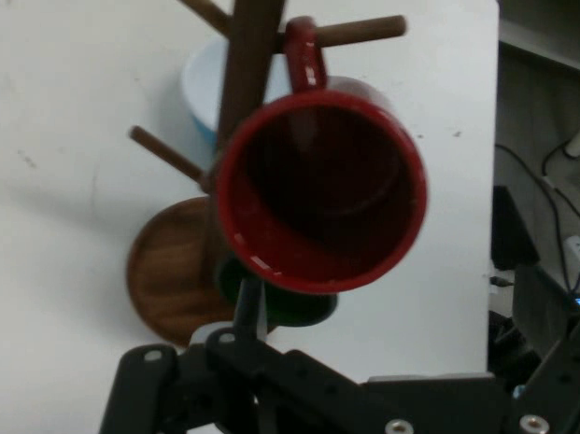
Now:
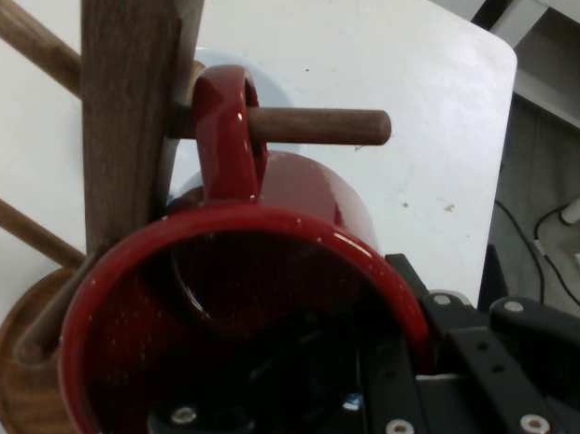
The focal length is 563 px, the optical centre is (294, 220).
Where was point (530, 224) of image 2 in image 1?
[538, 163]
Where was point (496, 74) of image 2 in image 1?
[480, 20]
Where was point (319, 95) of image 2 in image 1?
[334, 58]
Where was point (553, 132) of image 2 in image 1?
[547, 76]
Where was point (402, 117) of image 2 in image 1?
[405, 66]
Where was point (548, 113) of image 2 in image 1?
[540, 59]
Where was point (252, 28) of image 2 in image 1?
hidden
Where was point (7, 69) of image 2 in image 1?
[87, 71]
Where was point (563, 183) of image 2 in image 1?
[563, 121]
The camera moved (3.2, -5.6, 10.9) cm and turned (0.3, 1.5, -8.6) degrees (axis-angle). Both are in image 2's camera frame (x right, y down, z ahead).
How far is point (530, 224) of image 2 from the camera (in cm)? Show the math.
Same point in image 1: (538, 163)
Lens distortion: small
Without the rotation = (538, 163) rotated by (-0.3, -1.5, 8.6) degrees = (526, 202)
Disparity in y = 202 - 224 = -22 px
Pixels from centre = 202 - 220 = -18 px
Depth = (focal length × move down - pixels from centre × move ahead) / disparity = (563 × (-5.6) - (-18) × 10.9) / (-22) = (-3152.8 - (-196.2)) / (-22) = -2956.6 / (-22) = 134.4 cm
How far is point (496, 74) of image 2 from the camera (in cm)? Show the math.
Same point in image 1: (480, 20)
Lens distortion: small
Without the rotation = (480, 20) rotated by (-0.3, -1.5, 8.6) degrees = (491, 54)
Disparity in y = 54 - 74 = -20 px
Pixels from centre = 54 - 220 = -166 px
Depth = (focal length × move down - pixels from centre × move ahead) / disparity = (563 × (-5.6) - (-166) × 10.9) / (-20) = (-3152.8 - (-1809.4)) / (-20) = -1343.4 / (-20) = 67.2 cm
